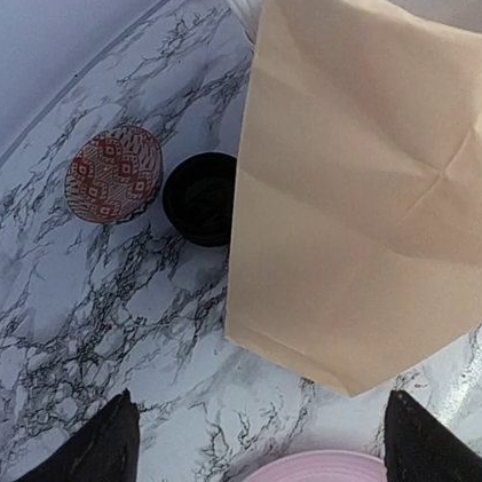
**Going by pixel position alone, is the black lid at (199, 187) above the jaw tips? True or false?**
True.

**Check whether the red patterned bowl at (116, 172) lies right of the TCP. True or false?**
False.

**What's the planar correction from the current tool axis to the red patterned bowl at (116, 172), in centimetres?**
Left: 16.9 cm and down: 4.8 cm.

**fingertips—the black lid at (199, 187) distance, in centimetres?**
31.3 cm.

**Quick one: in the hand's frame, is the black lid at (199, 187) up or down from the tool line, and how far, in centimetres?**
Down: 4.9 cm.

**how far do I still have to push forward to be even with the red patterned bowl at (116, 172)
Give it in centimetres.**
35.4 cm.

